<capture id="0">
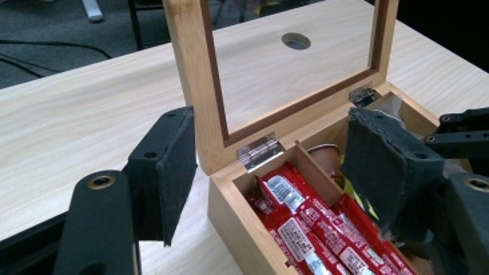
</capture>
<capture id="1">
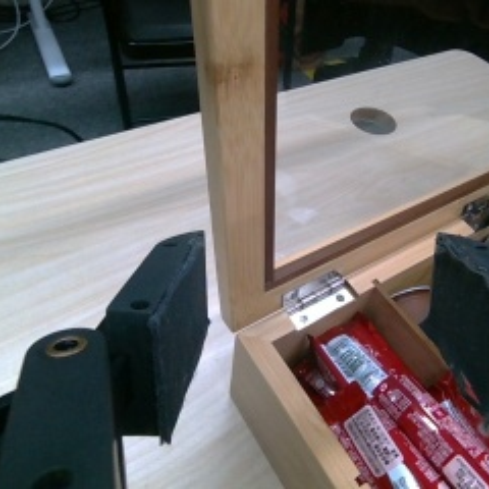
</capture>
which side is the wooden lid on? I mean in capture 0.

right

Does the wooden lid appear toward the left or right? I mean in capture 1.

right

